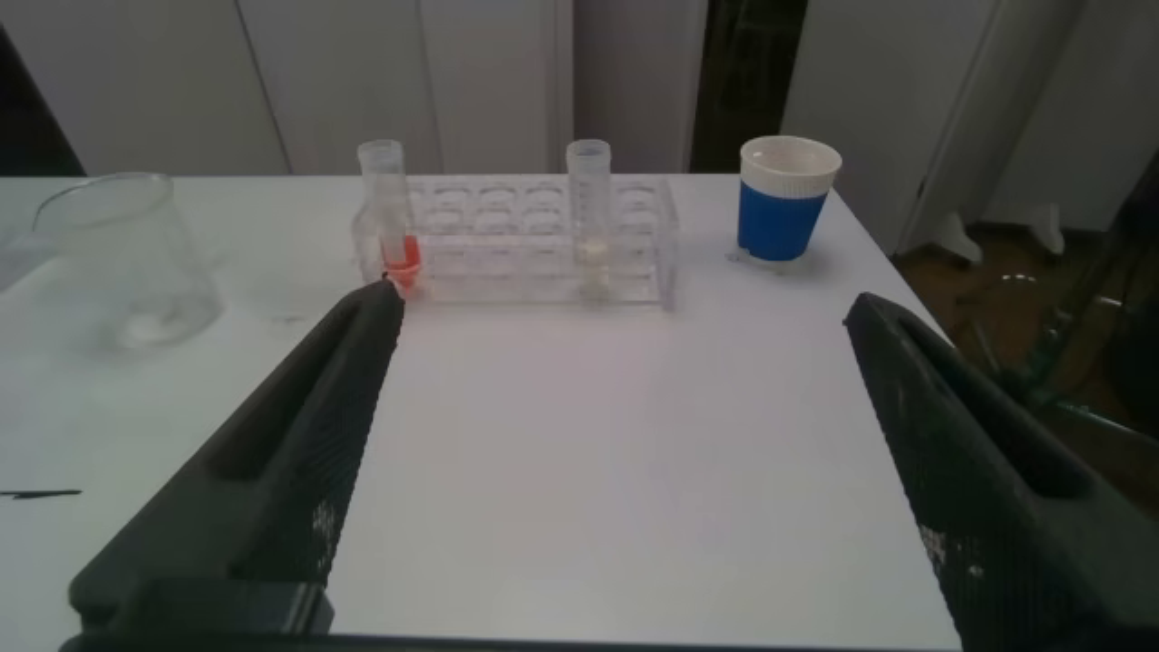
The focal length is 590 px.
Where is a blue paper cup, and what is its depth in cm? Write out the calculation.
Position in the image: (783, 196)
Opposite edges: (787, 260), (792, 137)
Size in the image = √((792 - 787)² + (260 - 137)²) = 123 px
Real size ≈ 10.3 cm
Depth = focal length · real size / size in the image = 590 · 10.3 / 123 = 49.4 cm
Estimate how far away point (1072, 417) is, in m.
1.120
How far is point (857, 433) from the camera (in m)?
0.359
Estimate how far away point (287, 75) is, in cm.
134.2
